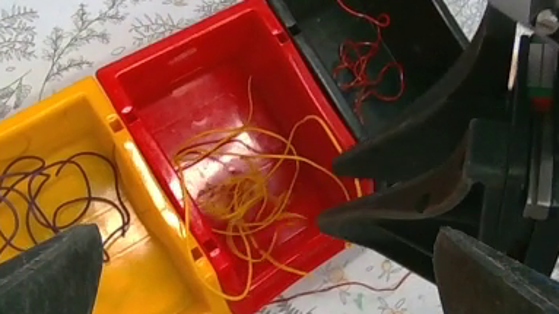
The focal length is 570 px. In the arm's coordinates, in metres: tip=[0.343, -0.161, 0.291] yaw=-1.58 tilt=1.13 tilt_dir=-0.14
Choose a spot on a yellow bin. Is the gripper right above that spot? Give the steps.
Yellow bin: at (159, 311)
Where the gripper would land: (168, 283)
Error right in the picture ≈ -0.005 m
Error up in the picture ≈ -0.018 m
Picture right, in the arm's axes = (cos(yaw), sin(yaw)) = (cos(-1.58), sin(-1.58)) = (-0.009, -1.000)
Picture up, in the arm's axes = (-sin(yaw), cos(yaw)) = (1.000, -0.009)
Move = error right × picture right + error up × picture up = -0.005 × (-0.009, -1.000) + (-0.018) × (1.000, -0.009) = (-0.018, 0.005) m
Goal = tip + move = (0.343, -0.161) + (-0.018, 0.005) = (0.325, -0.156) m
Distance to move = √((-0.018)² + 0.005²) = 0.019 m
Lined up (within 0.02 m)? 0.019 < 0.02, so yes
